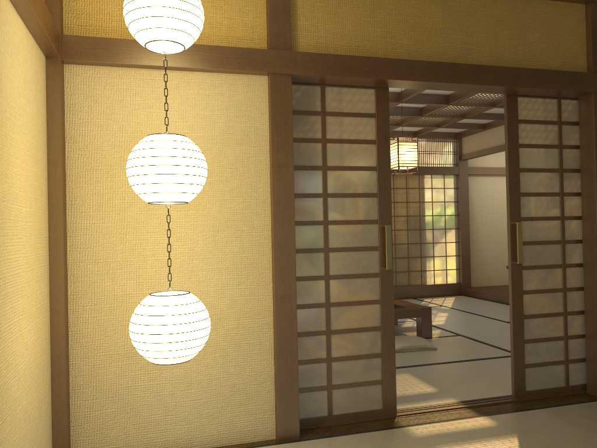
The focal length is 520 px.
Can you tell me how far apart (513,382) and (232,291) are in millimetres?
2204

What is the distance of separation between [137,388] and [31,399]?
72 centimetres

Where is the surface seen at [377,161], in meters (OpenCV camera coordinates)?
(0.54, -0.42, 3.50)

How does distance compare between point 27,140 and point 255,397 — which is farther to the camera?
point 255,397

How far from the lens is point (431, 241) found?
372 inches

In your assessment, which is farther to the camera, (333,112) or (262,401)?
(333,112)

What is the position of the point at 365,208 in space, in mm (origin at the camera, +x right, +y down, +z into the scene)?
(450, -104, 3486)

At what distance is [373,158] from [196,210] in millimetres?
1255

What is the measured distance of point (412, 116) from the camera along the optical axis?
7.91 meters

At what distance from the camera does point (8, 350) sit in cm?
198

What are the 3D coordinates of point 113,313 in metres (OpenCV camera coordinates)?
(-1.05, 0.51, 2.93)

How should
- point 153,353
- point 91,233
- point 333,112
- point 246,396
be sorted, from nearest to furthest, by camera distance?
point 153,353 → point 91,233 → point 246,396 → point 333,112

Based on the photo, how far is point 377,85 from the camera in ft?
11.4

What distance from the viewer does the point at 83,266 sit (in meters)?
2.89

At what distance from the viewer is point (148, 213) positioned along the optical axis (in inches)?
118

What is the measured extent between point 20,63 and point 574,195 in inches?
148

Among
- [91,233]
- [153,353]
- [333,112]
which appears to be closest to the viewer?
[153,353]

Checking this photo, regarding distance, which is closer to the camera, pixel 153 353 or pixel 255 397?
pixel 153 353

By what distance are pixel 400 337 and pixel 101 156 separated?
381 cm

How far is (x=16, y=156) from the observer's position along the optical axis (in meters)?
2.15

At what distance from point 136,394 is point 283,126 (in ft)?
5.86

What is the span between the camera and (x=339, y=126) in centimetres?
345

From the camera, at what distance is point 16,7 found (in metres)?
2.16
